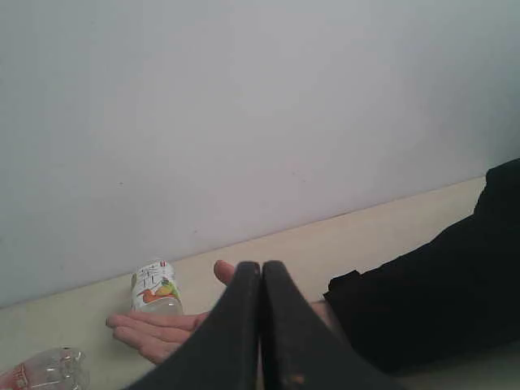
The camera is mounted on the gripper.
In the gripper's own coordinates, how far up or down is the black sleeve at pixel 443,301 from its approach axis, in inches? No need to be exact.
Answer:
Move the gripper 5 in down.
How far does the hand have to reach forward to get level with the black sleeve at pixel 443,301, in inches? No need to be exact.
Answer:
I'd say 6 in.
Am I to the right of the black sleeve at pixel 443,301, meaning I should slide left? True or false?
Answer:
false
